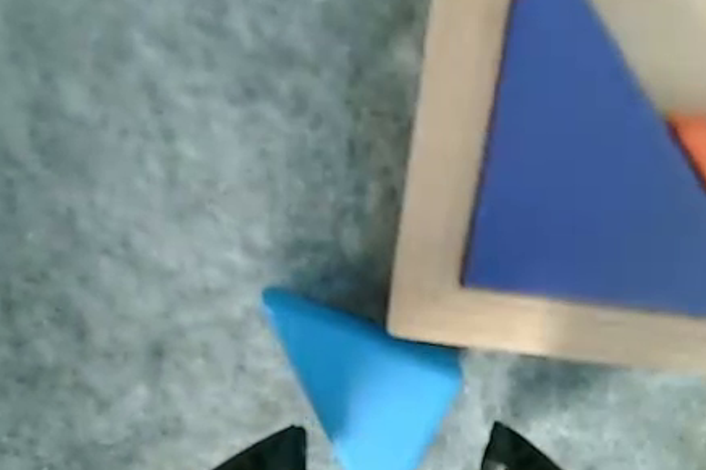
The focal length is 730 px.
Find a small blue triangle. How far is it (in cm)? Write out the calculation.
Pixel: (380, 393)
Edge pixels: (316, 412), (447, 349)
Span in pixels = √((447 − 316)² + (412 − 349)²) = 145 px
Real span ≈ 2.4 cm
Distance = focal length × real span ÷ span in pixels = 730 × 2.4 ÷ 145 = 12.1 cm
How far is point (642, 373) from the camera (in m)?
0.125
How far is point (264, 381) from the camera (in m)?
0.127
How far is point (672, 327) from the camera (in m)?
0.112
